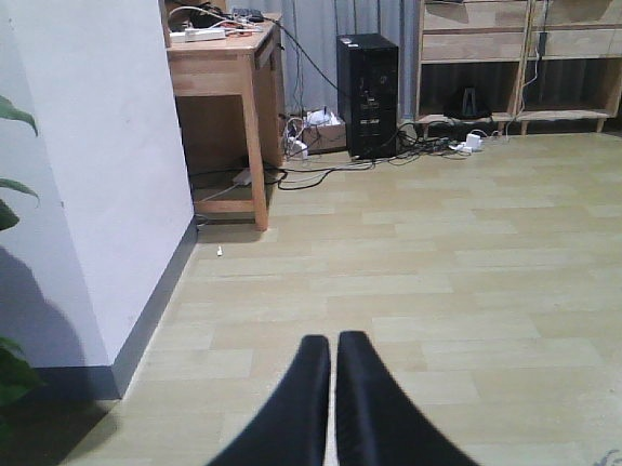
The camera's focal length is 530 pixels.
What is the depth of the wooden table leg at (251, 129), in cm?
213.5
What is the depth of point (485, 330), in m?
1.615
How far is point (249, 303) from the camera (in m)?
1.791
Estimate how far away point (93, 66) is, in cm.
132.1
